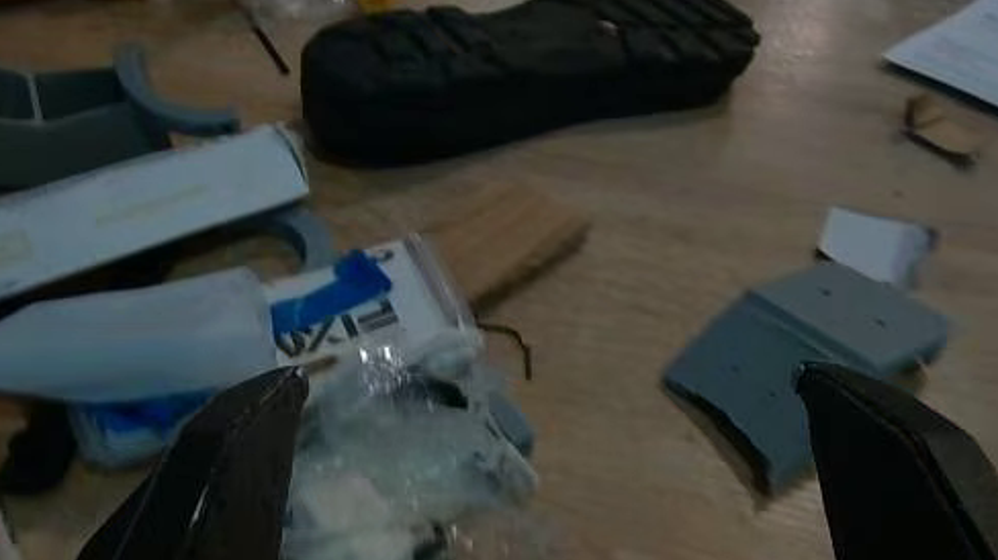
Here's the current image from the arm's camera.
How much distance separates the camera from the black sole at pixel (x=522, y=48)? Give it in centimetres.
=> 31.7 cm.
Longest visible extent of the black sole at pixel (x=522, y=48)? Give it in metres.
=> 0.191 m.
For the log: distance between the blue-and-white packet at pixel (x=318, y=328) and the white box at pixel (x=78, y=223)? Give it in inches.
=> 3.6 in.
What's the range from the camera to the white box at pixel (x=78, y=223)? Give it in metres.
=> 0.255 m.
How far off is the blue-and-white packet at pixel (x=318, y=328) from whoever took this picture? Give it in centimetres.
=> 22.7 cm.
